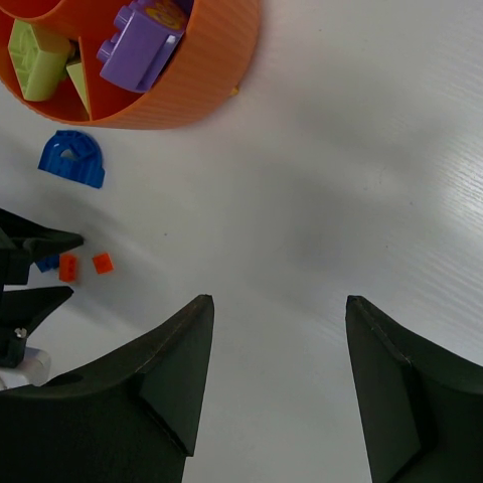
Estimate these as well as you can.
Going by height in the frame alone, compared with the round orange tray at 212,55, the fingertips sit lower.
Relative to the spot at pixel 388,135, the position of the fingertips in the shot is lower.
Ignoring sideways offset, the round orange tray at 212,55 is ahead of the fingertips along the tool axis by 128 millimeters.
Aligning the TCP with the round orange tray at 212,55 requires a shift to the left.
